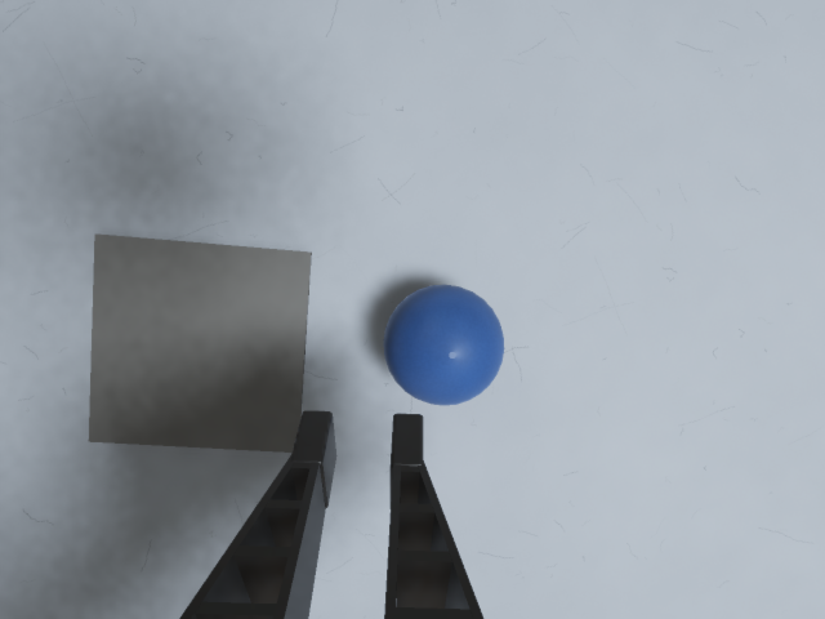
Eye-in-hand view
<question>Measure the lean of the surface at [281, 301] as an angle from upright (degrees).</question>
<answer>Around 90°.</answer>
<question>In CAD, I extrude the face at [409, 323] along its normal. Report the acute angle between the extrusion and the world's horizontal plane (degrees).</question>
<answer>Around 40°.</answer>
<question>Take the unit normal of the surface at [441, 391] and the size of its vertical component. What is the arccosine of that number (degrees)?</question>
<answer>Around 39°.</answer>
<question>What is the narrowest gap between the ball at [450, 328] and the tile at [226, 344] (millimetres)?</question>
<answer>Around 33 mm.</answer>
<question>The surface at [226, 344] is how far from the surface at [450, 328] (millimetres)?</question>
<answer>Around 91 mm.</answer>
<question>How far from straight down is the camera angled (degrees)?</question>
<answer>Around 6°.</answer>
